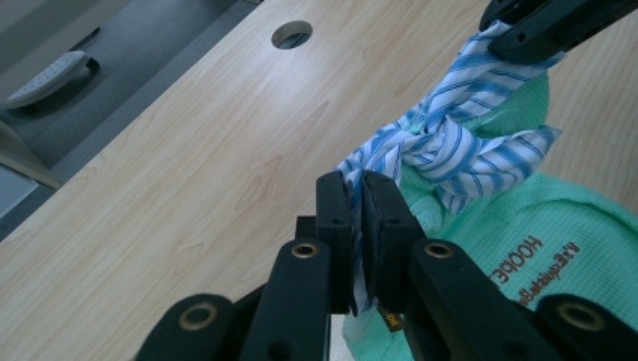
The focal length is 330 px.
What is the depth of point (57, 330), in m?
0.260
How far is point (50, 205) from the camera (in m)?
0.331
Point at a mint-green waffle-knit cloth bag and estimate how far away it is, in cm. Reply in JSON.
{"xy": [548, 236], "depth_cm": 20.7}
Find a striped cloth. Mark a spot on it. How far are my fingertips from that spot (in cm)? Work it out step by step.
Where the fingertips would meet: at (346, 202), depth: about 11.4 cm
Striped cloth: at (474, 167), depth: about 11.2 cm
Ahead = object depth - fingertip depth = 11.2 - 11.4 = -0.2 cm
Right of the fingertips: about 4.4 cm
Down from the fingertips: about -1.2 cm
Total distance = sqrt(ahead^2 + right^2 + down^2) = sqrt((-0.2)^2 + 4.4^2 + (-1.2)^2) = 4.6 cm
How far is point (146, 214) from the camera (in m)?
0.296
